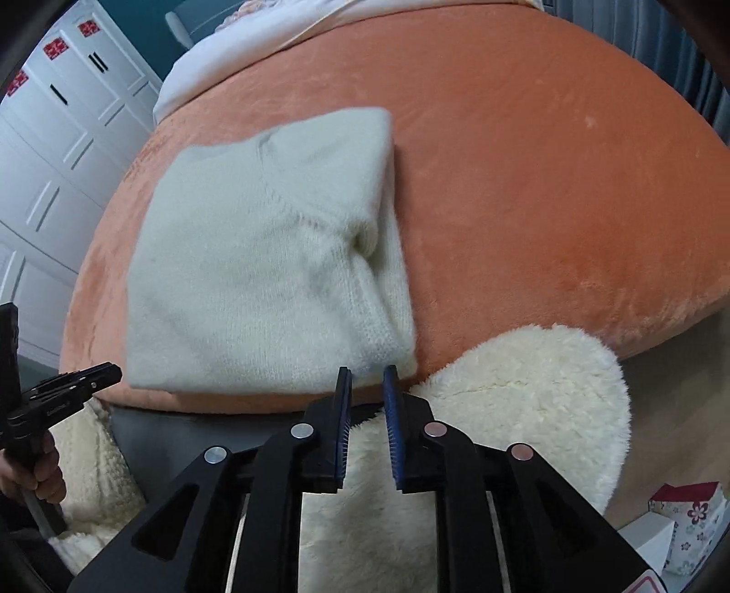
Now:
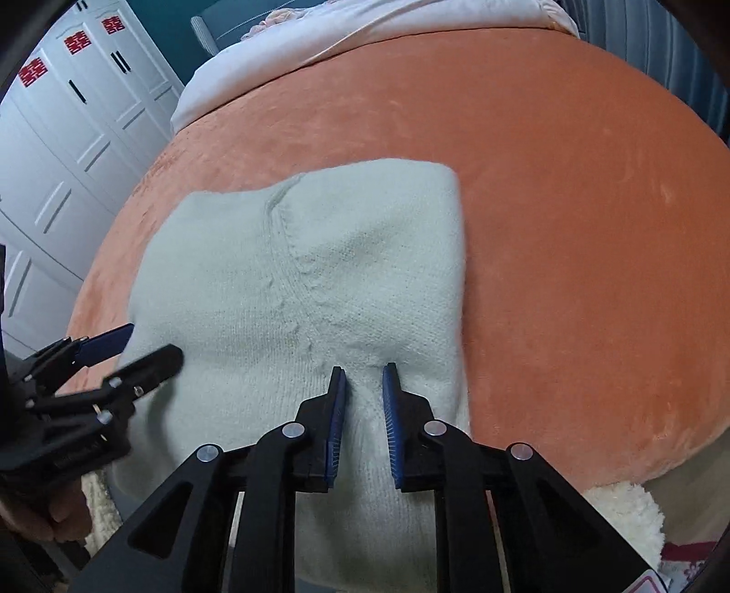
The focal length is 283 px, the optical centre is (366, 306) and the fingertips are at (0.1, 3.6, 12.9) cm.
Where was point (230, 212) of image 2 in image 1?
[223, 156]
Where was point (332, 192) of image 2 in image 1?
[305, 134]
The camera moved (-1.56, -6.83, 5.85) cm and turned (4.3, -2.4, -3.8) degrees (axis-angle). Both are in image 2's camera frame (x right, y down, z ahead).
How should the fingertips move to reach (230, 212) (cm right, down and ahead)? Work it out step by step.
In image 1: (223, 156)
Lens distortion: too large to triangulate
Estimated depth: about 16.5 cm
Right of the camera: about -9.0 cm
Down from the camera: about -6.3 cm
Offset = (right, down, depth) - fingertips = (-9.0, -6.3, 16.5) - (0.1, 3.6, 12.9) = (-9.1, -9.9, 3.6) cm
Between the fingers? no
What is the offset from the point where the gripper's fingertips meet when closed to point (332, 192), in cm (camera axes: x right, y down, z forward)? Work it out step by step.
In image 1: (305, 134)
Lens distortion: too large to triangulate
Estimated depth: about 14.6 cm
Right of the camera: about -1.8 cm
Down from the camera: about -6.3 cm
Offset = (right, down, depth) - fingertips = (-1.8, -6.3, 14.6) - (0.1, 3.6, 12.9) = (-1.9, -9.9, 1.7) cm
Between the fingers? no
